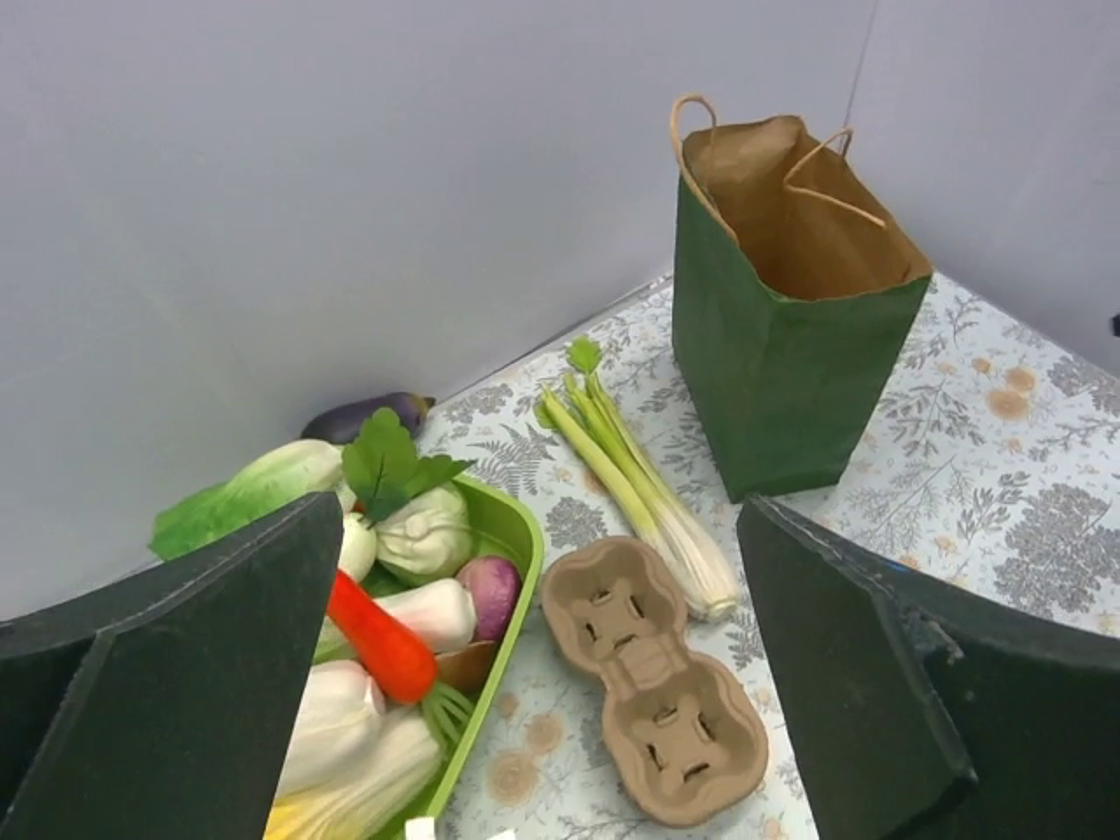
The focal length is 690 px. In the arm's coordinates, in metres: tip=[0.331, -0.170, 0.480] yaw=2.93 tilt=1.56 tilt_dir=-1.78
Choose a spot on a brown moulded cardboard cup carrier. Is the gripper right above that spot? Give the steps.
Brown moulded cardboard cup carrier: pixel (683, 727)
Spot straight below the gripper: (589, 838)
Error right in the picture ≈ 0.075 m
Error up in the picture ≈ 0.070 m
Picture right, in the arm's axes = (cos(yaw), sin(yaw)) = (cos(2.93), sin(2.93)) = (-0.978, 0.210)
Picture up, in the arm's axes = (-sin(yaw), cos(yaw)) = (-0.210, -0.978)
Move = error right × picture right + error up × picture up = 0.075 × (-0.978, 0.210) + 0.070 × (-0.210, -0.978) = (-0.088, -0.053) m
Target = tip + move = (0.331, -0.170) + (-0.088, -0.053) = (0.243, -0.223) m
Length of the move = √((-0.088)² + (-0.053)²) = 0.103 m
Lined up (within 0.02 m)? 0.103 ≥ 0.02, so no
